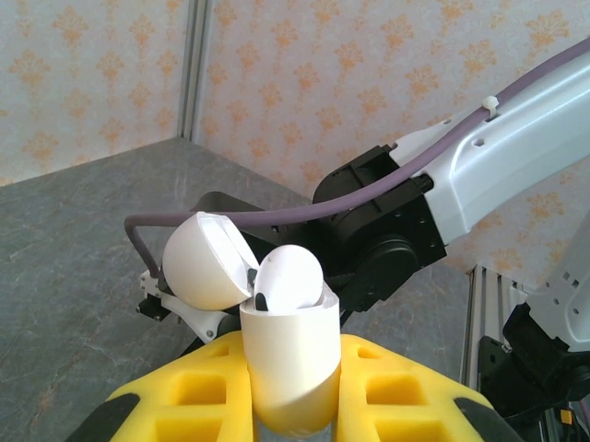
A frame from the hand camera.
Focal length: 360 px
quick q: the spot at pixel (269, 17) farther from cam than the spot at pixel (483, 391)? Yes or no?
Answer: Yes
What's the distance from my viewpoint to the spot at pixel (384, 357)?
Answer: About 0.075m
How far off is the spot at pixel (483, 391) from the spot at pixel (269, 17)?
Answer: About 0.728m
